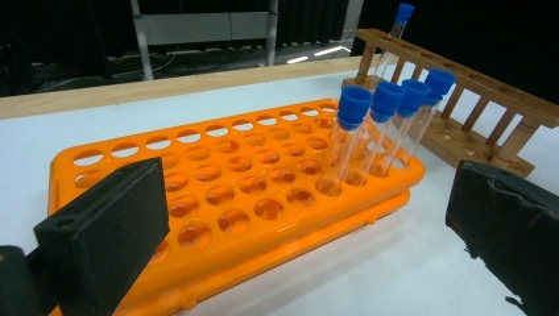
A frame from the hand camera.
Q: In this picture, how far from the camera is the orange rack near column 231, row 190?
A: Around 18.1 centimeters.
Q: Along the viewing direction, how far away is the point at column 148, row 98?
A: 39.2 centimeters.
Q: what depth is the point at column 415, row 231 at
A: Roughly 23.2 centimeters.
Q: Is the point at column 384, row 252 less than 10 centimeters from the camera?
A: no
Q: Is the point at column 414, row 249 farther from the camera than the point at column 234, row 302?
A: yes
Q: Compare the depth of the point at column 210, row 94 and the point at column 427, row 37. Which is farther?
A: The point at column 427, row 37 sits farther back.
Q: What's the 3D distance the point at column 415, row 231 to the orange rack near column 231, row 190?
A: approx 15.5 centimeters
